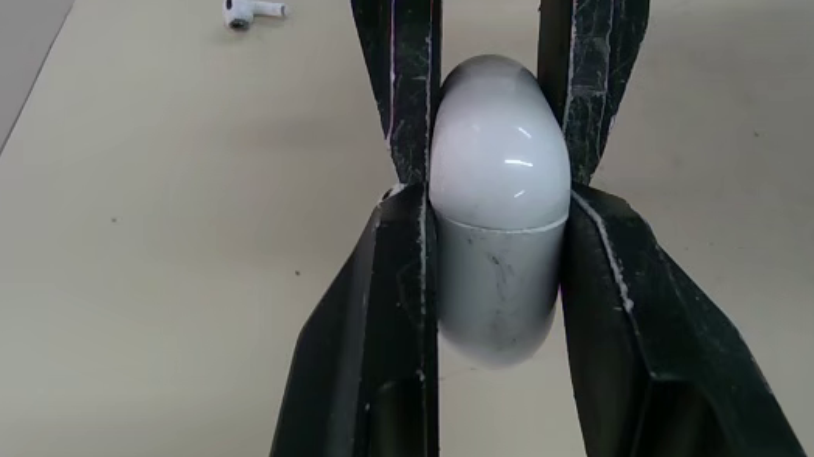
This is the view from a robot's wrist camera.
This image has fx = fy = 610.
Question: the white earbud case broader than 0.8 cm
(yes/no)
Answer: yes

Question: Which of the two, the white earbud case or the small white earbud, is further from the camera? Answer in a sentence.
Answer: In this photo, of the white earbud case and the small white earbud, the more distant one is the small white earbud.

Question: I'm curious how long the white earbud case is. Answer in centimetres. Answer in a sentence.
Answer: In the real world, the longest dimension of the white earbud case is about 4.7 cm.

